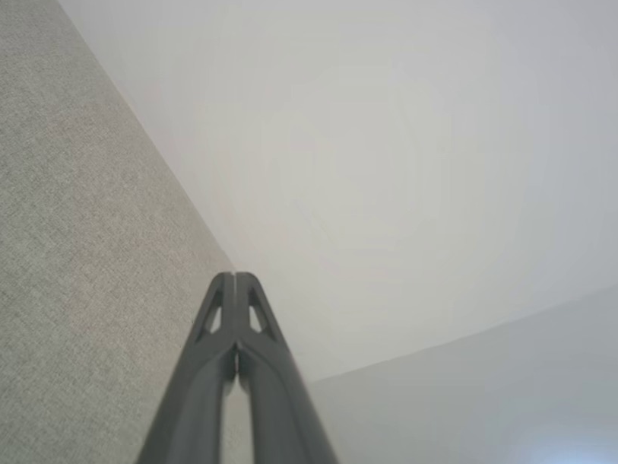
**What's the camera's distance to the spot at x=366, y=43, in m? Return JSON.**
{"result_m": 0.525}

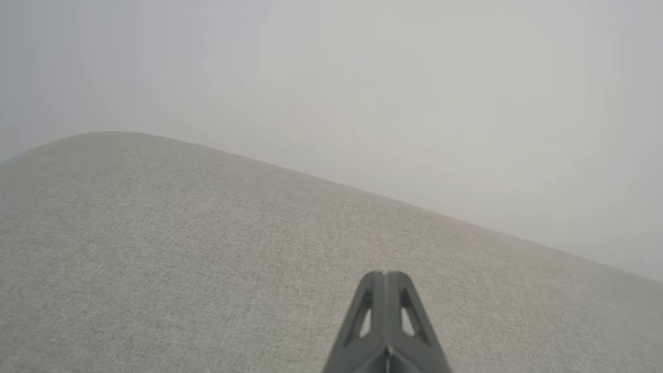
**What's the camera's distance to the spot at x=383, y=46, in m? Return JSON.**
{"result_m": 0.609}

